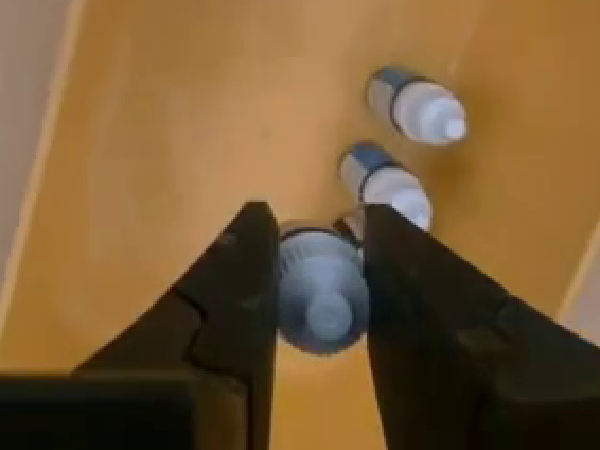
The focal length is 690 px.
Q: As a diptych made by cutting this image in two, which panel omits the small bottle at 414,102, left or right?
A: left
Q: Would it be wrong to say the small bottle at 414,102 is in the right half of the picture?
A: no
